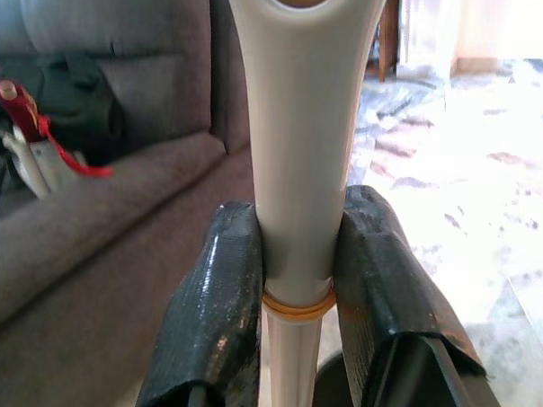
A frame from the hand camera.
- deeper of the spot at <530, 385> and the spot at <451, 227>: The spot at <451, 227>
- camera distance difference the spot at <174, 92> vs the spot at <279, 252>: 69 cm
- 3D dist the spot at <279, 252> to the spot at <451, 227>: 120 cm
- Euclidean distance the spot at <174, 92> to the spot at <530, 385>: 95 cm
